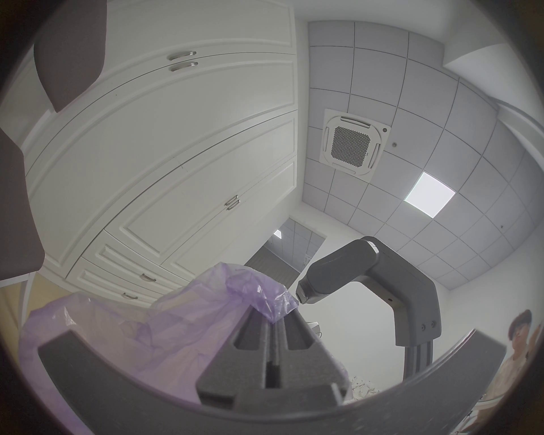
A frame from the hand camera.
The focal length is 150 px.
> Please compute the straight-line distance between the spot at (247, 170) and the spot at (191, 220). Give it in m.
0.459 metres
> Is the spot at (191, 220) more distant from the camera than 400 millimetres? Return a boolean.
True
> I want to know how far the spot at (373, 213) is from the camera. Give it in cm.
221.9 centimetres
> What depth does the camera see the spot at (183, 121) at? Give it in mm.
472 millimetres
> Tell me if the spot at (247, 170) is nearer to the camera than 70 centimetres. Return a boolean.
False
